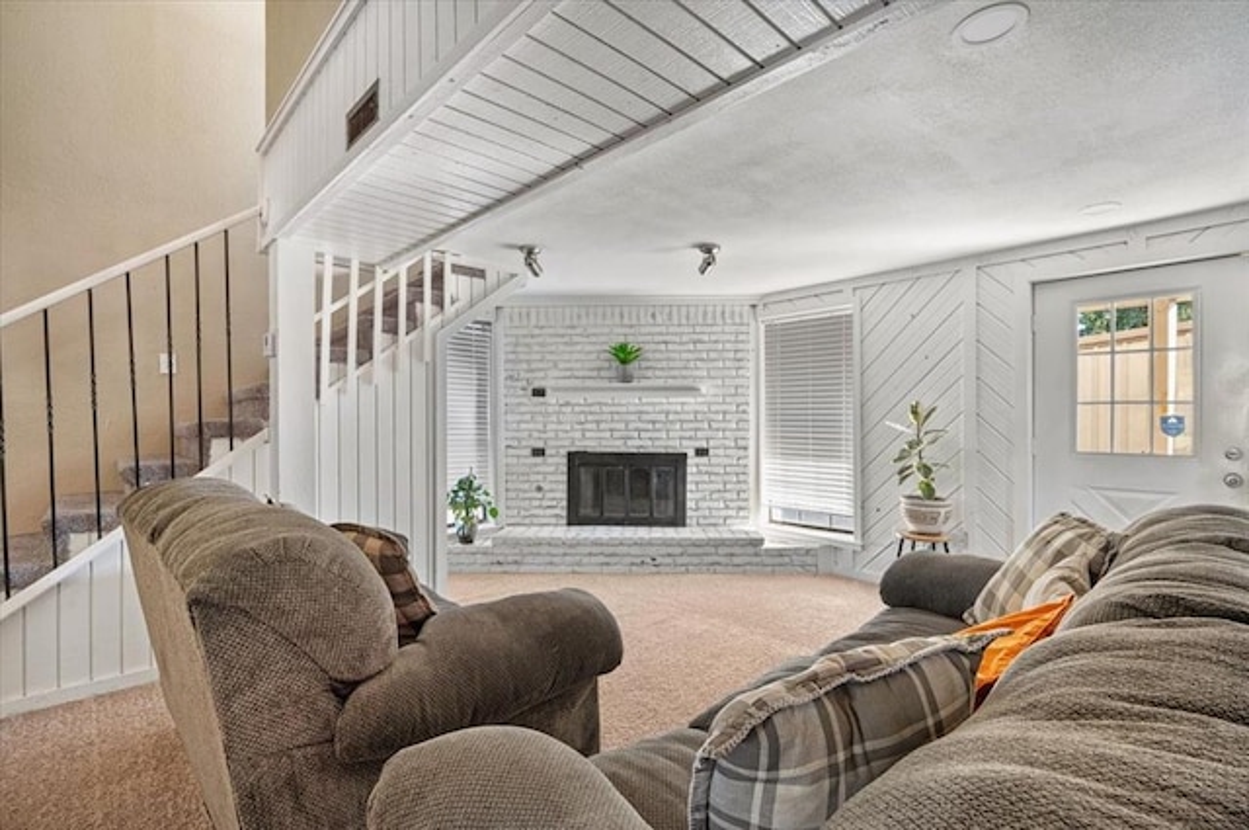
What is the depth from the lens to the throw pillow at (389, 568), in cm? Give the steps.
Edges: (346, 522), (415, 640)
Actual span across the line of sight ≈ 35.3 cm
Apparent span = √((415 − 346)² + (640 − 522)²) = 137 px
Focal length ≈ 630 px
Depth = focal length × actual span ÷ apparent span = 630 × 35.3 ÷ 137 = 162.3 cm
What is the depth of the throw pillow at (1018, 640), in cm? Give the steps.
Edges: (975, 693), (1075, 597)
Actual span across the line of sight ≈ 26.2 cm
Apparent span = √((1075 − 975)² + (693 − 597)²) = 139 px
Depth = focal length × actual span ÷ apparent span = 630 × 26.2 ÷ 139 = 118.7 cm
